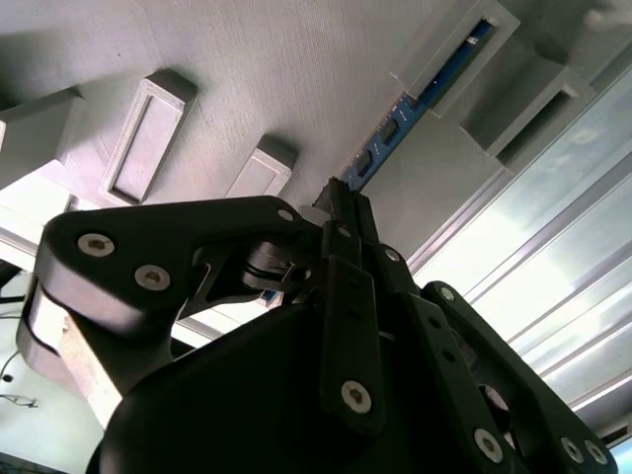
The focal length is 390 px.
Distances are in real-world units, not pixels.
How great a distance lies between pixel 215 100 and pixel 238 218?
2.83 inches

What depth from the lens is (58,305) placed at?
7.3cm

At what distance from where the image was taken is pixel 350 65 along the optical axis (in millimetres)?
146

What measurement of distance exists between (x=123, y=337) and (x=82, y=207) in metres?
0.149

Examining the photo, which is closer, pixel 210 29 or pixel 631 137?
pixel 210 29

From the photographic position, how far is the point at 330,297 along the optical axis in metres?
0.089

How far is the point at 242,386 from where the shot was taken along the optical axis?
0.067m

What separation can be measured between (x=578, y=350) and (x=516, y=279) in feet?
0.232

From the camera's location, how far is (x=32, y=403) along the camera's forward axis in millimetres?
1575

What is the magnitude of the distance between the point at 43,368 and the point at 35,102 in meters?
0.103

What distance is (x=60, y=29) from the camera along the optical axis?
0.143 metres

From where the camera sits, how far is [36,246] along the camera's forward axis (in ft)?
0.683

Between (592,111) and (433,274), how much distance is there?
98 millimetres

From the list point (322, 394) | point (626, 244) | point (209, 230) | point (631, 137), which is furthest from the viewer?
point (626, 244)

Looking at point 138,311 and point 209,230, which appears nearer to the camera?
point 138,311

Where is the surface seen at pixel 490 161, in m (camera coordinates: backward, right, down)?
(-0.164, 0.074, -0.030)

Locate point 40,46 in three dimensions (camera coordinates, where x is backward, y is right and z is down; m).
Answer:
(-0.146, -0.104, -0.071)

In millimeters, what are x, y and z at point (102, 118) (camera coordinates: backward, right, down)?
(-160, -88, -48)

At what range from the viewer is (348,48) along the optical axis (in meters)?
0.142

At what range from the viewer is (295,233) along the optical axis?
0.114 m

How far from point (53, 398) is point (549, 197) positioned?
191.9cm

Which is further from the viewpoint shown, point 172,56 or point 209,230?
point 172,56

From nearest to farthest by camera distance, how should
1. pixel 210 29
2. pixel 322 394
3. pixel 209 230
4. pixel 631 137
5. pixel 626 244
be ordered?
pixel 322 394 < pixel 209 230 < pixel 210 29 < pixel 631 137 < pixel 626 244
